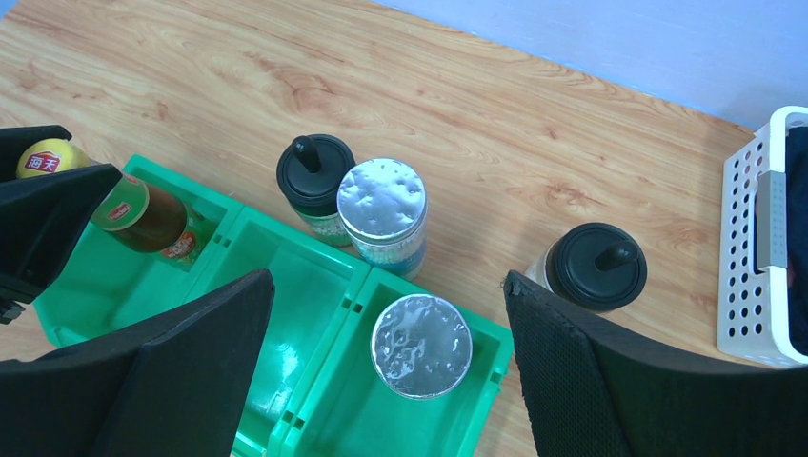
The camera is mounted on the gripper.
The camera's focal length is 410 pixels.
* **gripper advance to level with the cap located at 422,335:** 0.020 metres
* **gripper advance to level with the silver-lidded shaker located at 382,190:** 0.105 metres
* **the silver-lidded shaker located at 382,190 horizontal offset from tool tip:** left 0.006 metres
